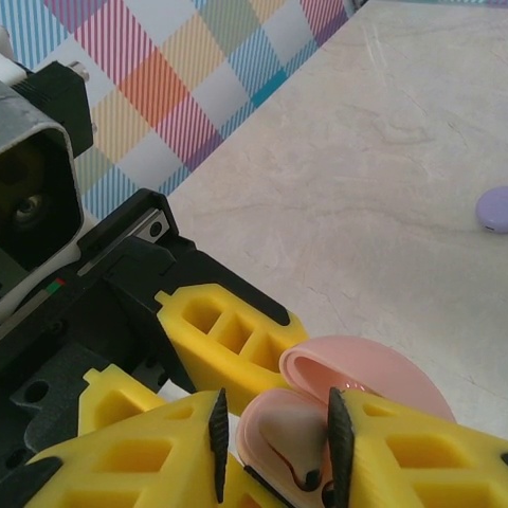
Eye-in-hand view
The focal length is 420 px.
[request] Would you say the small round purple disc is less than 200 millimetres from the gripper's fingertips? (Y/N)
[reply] N
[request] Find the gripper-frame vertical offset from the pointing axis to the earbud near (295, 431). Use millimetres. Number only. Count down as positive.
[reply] 7
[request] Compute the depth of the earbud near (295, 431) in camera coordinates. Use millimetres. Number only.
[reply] 97
